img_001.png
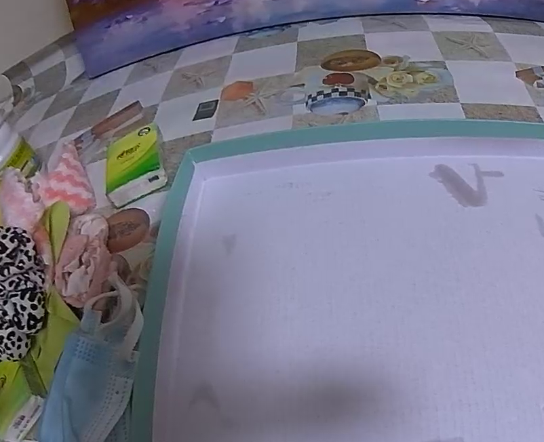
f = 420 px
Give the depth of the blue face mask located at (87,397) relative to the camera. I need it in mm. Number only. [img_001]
189

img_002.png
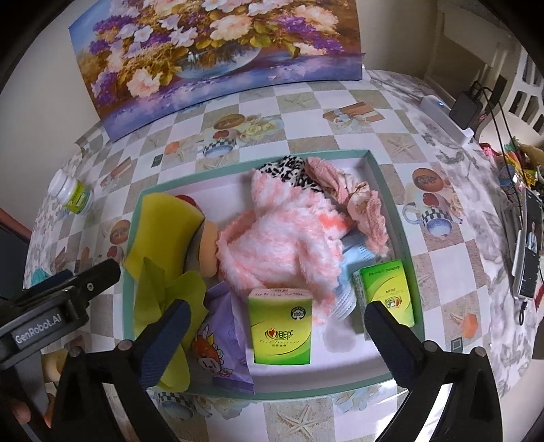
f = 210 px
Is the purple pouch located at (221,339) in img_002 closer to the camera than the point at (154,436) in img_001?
Yes.

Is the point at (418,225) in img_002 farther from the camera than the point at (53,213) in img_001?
No.

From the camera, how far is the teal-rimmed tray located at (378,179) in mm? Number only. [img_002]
200

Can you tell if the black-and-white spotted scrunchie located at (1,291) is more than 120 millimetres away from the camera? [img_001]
Yes.

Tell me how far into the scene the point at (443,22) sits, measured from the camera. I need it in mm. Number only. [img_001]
390

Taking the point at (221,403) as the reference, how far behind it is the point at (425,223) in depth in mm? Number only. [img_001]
35

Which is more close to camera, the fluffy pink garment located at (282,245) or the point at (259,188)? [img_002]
fluffy pink garment located at (282,245)

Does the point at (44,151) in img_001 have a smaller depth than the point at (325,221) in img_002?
No.

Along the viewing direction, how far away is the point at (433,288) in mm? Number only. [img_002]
173

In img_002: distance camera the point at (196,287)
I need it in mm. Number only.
174

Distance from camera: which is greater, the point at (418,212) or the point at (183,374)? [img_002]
point at (418,212)

